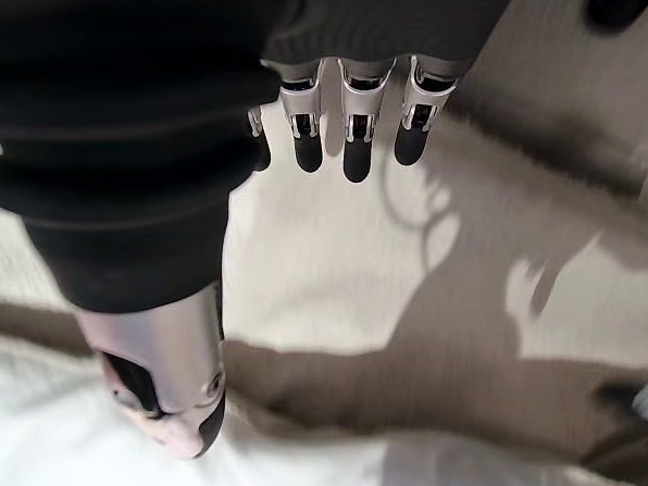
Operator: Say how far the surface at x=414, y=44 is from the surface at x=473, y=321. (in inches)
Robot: about 13.0 inches
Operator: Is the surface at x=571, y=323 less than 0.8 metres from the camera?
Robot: yes
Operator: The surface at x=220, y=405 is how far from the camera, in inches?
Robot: about 3.2 inches
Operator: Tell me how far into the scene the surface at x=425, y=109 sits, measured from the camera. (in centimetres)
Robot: about 14.3 centimetres
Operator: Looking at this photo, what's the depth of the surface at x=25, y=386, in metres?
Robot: about 0.218 metres
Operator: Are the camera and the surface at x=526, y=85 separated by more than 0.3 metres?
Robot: yes
